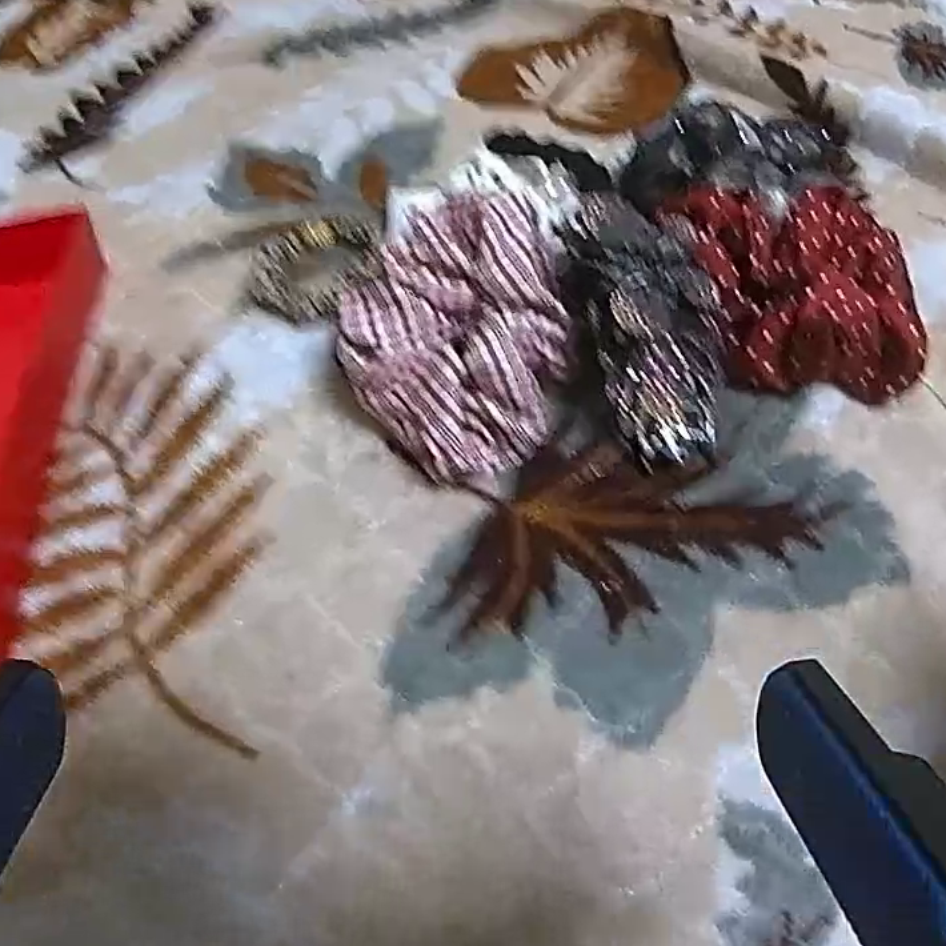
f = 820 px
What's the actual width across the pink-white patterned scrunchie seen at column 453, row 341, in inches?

2.8 inches.

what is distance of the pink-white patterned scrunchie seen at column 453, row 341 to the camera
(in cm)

24.8 centimeters.

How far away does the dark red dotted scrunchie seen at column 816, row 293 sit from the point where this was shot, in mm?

238 millimeters.

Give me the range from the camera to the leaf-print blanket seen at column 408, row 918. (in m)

0.166 meters.

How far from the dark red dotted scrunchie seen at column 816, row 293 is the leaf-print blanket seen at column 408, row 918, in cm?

21.5 centimeters.

